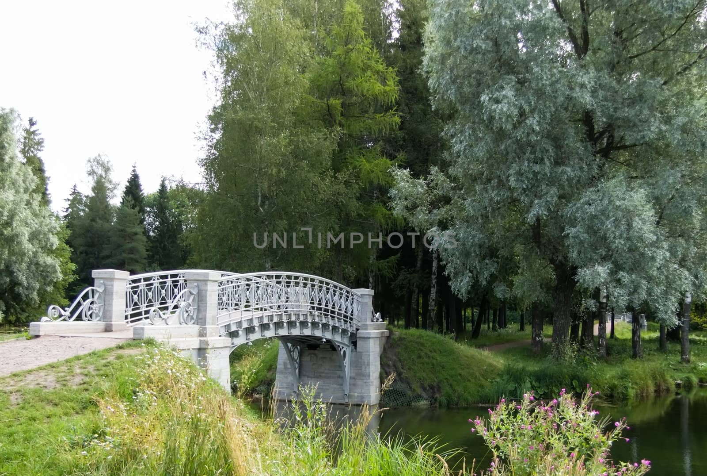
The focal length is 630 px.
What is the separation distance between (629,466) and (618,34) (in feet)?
43.1

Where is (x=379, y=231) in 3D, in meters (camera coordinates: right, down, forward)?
(0.94, -0.25, 22.81)

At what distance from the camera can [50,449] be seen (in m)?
5.45

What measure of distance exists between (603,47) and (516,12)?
226 cm

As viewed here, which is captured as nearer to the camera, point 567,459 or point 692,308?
point 567,459

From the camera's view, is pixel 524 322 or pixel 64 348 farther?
pixel 524 322

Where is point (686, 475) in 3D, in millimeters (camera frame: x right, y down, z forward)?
(5290, 3769, 9992)

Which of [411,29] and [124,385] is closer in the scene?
[124,385]

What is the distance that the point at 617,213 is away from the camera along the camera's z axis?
13.5m

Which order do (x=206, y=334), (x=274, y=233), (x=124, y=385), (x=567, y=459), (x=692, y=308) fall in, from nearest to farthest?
(x=567, y=459) < (x=124, y=385) < (x=206, y=334) < (x=274, y=233) < (x=692, y=308)

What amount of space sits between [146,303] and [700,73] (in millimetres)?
13385

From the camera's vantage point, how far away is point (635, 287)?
45.2 feet

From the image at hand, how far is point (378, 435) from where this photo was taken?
5629 millimetres

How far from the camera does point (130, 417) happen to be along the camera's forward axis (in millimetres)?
5930

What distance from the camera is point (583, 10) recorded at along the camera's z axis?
50.6ft

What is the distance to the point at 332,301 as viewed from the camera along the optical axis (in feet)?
54.4

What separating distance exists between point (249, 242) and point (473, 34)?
912 cm

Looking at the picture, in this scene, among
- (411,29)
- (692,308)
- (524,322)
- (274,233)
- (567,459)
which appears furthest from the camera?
(524,322)

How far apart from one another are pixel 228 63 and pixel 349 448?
1695 cm

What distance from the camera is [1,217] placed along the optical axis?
2412 cm

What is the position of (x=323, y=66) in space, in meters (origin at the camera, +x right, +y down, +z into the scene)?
(-1.00, -5.76, 21.17)

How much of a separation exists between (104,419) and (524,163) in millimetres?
11390

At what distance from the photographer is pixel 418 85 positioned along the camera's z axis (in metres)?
23.5
